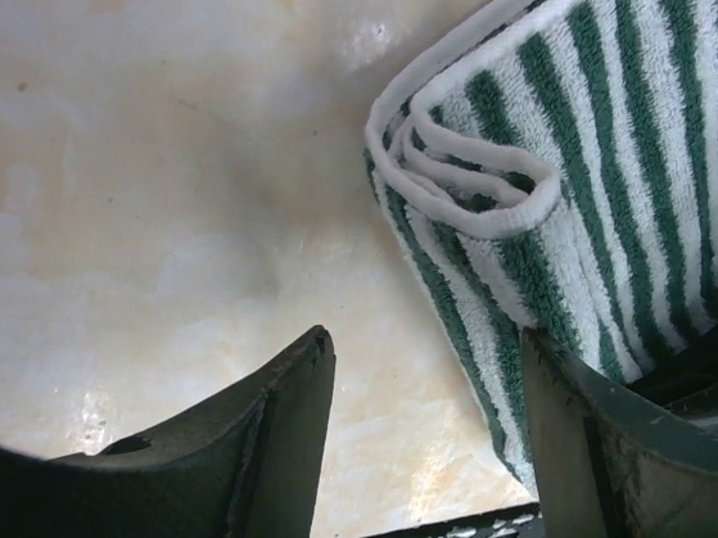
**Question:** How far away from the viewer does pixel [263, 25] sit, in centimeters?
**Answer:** 13.2 centimeters

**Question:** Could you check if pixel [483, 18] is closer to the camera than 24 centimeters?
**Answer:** Yes

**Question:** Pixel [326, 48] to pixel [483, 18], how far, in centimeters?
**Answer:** 4.3 centimeters

